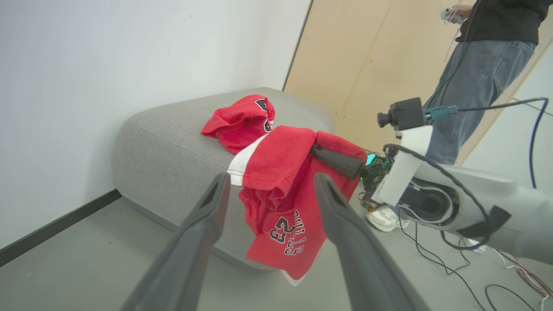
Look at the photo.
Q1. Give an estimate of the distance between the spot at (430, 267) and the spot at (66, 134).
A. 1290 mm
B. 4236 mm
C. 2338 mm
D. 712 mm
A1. A

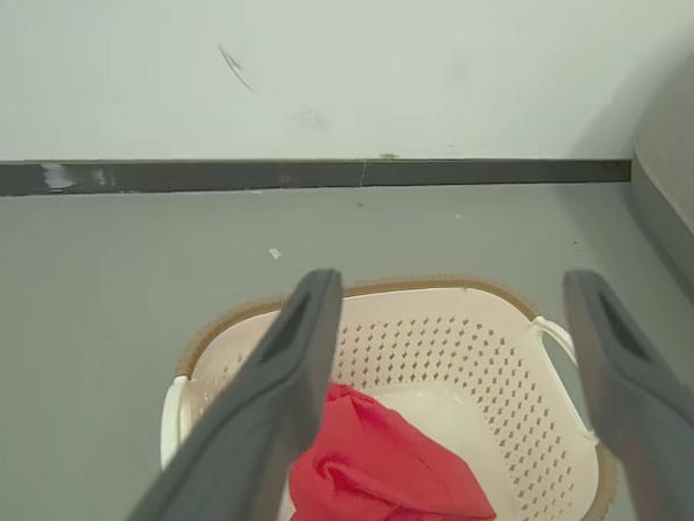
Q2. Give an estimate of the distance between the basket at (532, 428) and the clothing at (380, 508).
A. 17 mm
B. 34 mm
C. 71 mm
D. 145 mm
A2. D

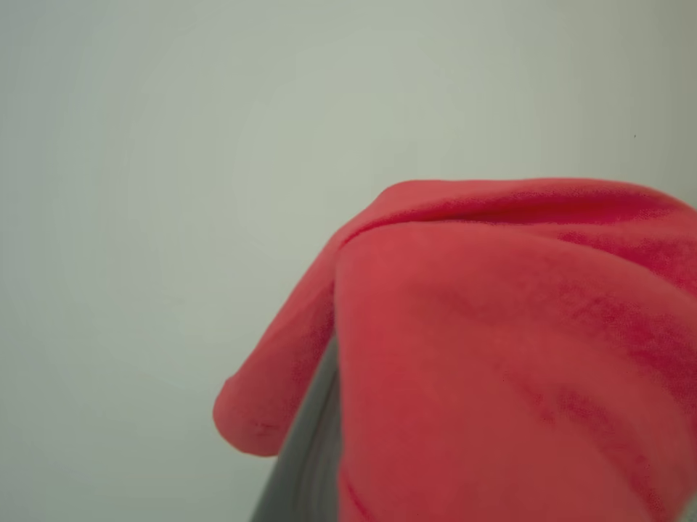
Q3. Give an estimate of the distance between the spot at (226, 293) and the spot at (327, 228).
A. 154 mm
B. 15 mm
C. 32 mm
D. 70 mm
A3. A

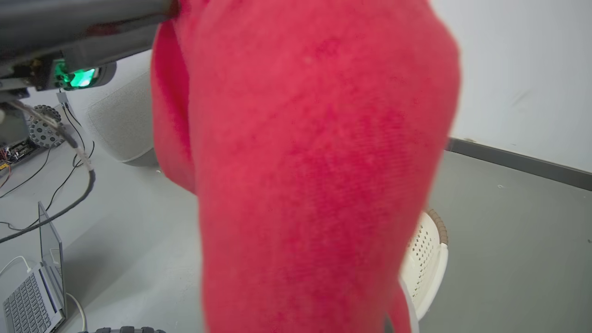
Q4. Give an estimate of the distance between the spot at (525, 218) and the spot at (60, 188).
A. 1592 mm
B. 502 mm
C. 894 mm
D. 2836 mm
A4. A

